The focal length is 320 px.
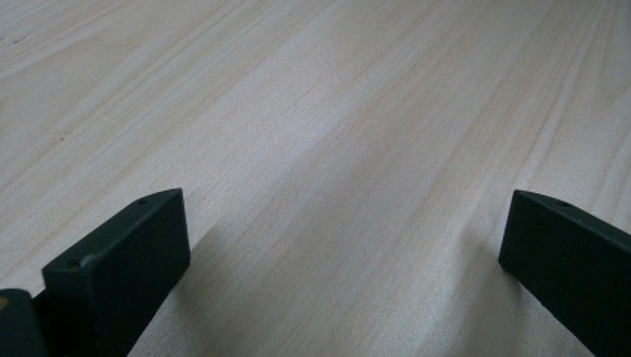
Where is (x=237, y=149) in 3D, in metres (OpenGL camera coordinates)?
(-0.028, 0.010, -0.118)

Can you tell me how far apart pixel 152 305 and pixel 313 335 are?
44 mm

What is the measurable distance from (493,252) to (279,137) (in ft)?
0.269

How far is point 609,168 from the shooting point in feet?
0.374

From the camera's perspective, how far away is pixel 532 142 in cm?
11.9

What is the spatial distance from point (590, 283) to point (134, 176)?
5.14 inches

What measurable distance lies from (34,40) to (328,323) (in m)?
0.174

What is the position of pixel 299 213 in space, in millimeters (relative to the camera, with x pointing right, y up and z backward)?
(-5, -12, -107)

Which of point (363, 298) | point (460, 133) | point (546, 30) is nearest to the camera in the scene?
point (363, 298)

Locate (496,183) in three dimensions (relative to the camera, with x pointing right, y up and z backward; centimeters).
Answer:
(6.4, -0.2, -11.2)

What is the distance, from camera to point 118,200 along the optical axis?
10.9 cm

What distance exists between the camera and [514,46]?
142 mm

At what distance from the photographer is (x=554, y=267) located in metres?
0.072

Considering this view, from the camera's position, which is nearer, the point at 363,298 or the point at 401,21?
the point at 363,298

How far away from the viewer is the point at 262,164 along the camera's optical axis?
115 millimetres

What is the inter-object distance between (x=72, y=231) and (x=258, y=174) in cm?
6.3

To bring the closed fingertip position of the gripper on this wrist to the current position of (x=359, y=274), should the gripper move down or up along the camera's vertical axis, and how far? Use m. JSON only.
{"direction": "down", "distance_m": 0.023}

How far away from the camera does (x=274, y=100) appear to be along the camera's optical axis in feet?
0.422

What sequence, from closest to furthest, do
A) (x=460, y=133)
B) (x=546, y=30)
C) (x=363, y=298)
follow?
(x=363, y=298) < (x=460, y=133) < (x=546, y=30)

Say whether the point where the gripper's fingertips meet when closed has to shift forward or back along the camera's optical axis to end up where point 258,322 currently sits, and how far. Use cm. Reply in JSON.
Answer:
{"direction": "back", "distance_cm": 2.0}

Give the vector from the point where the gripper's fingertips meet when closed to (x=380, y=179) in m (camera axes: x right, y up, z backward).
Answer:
(0.012, 0.006, 0.000)

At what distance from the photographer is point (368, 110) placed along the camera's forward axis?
4.98 inches

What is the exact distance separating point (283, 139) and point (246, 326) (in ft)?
0.211

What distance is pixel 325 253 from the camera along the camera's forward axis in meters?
0.101

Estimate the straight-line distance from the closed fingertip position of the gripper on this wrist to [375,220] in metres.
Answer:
0.014

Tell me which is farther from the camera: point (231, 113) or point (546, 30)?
point (546, 30)
